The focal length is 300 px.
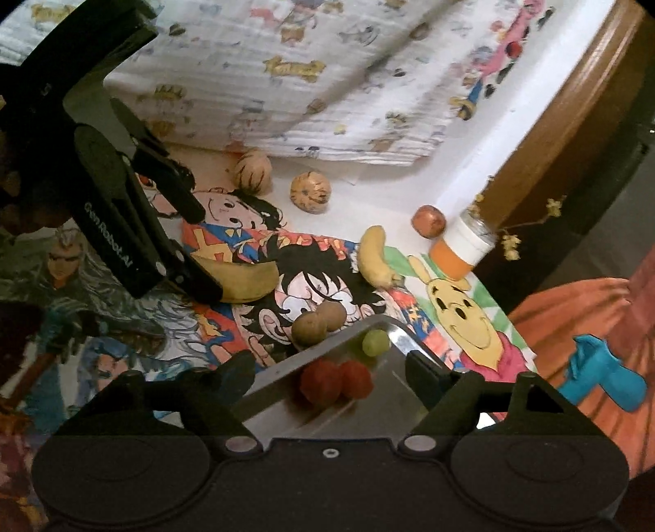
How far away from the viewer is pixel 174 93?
0.255 metres

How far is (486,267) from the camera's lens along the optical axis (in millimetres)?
644

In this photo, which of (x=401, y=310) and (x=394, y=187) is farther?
(x=394, y=187)

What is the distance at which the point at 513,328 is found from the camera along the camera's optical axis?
477 mm

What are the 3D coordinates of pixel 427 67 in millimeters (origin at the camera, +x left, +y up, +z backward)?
(-139, 307, -345)

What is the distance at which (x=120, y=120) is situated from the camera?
0.465ft

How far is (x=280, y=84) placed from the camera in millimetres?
299

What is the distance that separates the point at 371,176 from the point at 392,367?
34.8 cm

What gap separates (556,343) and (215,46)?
84.1 cm

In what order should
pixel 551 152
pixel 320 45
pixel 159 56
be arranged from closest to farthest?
pixel 159 56 → pixel 320 45 → pixel 551 152

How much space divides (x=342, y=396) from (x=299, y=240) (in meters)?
0.184

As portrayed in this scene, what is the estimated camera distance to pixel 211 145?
1.101 ft

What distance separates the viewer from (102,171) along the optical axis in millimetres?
103

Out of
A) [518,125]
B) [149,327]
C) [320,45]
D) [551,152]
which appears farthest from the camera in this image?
[518,125]

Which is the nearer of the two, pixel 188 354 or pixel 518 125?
pixel 188 354

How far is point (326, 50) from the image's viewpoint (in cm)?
28.0

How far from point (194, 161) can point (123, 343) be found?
26.5 cm

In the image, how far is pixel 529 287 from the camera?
2.118ft

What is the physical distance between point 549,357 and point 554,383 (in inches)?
2.67

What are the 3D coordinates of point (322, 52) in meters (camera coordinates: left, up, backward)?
(0.009, 0.265, -0.281)

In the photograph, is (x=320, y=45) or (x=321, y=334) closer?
(x=321, y=334)

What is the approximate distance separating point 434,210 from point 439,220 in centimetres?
2.5

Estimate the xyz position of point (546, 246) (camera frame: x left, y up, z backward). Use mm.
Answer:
(-527, 88, -610)
